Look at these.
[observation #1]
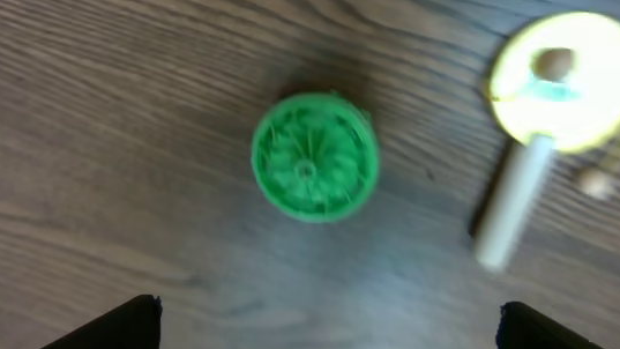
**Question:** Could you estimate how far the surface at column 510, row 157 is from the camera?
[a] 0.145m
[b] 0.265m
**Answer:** [a] 0.145m

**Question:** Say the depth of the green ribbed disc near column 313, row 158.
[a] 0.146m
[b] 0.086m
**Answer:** [a] 0.146m

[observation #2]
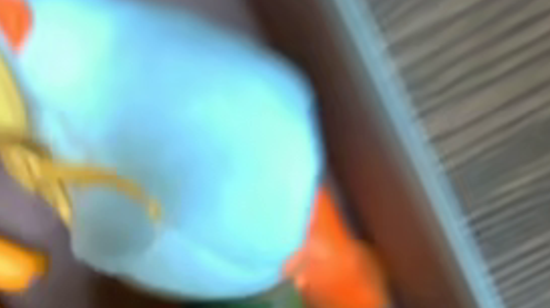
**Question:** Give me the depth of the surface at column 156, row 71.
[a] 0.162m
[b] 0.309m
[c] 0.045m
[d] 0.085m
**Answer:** [a] 0.162m

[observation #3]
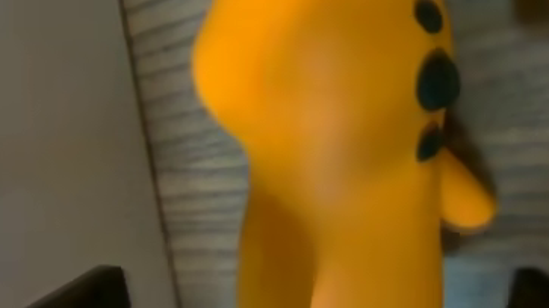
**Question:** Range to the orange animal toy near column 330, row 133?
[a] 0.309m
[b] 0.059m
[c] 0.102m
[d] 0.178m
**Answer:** [c] 0.102m

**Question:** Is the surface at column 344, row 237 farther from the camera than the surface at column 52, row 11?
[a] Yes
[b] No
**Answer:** [b] No

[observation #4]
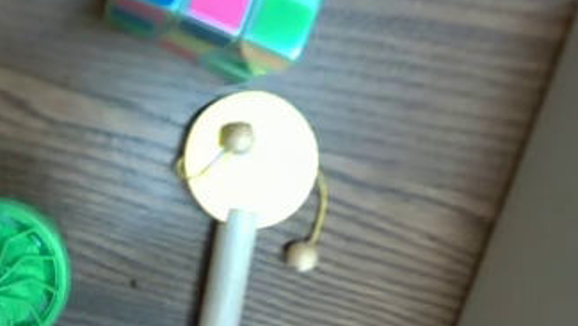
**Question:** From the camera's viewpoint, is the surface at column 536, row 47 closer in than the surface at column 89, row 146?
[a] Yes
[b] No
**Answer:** [b] No

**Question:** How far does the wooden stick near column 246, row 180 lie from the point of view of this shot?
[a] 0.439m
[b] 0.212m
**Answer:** [b] 0.212m

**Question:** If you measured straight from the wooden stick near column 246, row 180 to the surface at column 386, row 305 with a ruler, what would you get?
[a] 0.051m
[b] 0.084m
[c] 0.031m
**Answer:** [b] 0.084m

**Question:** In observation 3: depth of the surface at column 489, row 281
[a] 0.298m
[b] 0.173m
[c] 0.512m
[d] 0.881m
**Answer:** [b] 0.173m

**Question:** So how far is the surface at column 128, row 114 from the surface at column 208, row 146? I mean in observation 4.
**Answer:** 0.032m.

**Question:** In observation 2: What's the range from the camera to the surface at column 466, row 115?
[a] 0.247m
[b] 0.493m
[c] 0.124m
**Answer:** [a] 0.247m

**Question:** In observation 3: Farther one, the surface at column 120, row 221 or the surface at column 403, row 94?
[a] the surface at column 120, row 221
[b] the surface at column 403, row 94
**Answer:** [a] the surface at column 120, row 221

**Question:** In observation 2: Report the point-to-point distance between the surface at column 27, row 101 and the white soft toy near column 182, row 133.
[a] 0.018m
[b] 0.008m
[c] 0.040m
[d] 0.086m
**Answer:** [c] 0.040m

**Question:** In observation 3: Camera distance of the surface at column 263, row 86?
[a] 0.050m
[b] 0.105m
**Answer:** [b] 0.105m

